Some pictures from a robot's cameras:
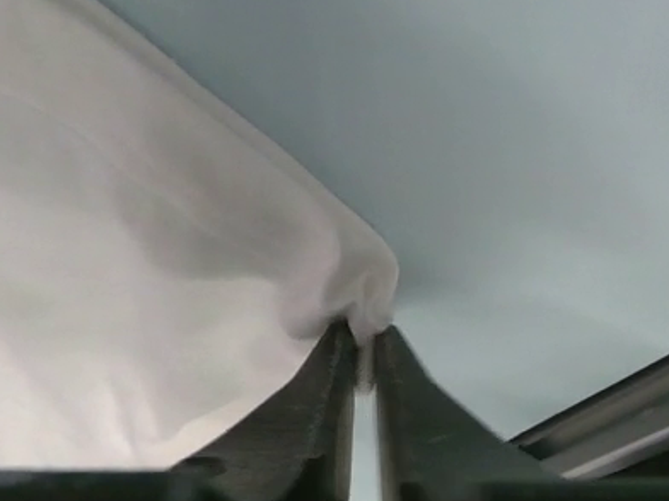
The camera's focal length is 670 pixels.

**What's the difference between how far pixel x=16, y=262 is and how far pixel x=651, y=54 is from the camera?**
5.0 centimeters

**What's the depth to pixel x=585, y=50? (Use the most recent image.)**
11.5 centimeters

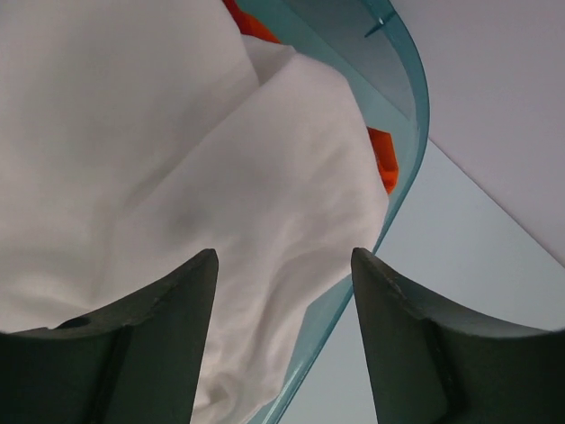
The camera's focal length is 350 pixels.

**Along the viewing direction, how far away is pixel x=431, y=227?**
34.7 centimeters

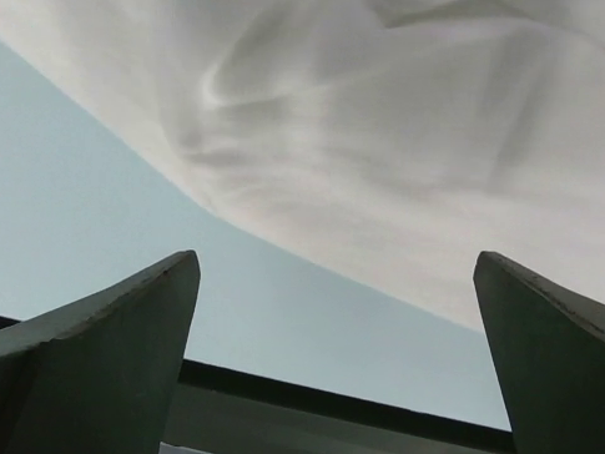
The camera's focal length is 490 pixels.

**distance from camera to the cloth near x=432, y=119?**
16.8 centimeters

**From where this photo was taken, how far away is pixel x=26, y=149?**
21.4 centimeters

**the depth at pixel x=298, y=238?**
21.9 centimeters

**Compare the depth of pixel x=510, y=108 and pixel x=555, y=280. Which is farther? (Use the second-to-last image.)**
Pixel x=555, y=280

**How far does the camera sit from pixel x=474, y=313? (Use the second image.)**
8.0 centimeters

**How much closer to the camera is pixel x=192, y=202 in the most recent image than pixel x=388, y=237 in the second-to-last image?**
10.9 centimeters

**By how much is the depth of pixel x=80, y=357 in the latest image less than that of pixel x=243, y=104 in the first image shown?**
4.5 centimeters

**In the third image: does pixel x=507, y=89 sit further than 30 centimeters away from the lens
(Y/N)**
N

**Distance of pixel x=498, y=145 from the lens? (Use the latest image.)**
16.9 centimeters

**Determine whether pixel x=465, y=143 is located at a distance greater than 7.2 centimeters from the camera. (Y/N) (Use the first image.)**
Y

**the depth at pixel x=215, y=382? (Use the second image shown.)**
19.4 centimeters

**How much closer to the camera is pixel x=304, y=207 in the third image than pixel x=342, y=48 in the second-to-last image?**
6.7 centimeters

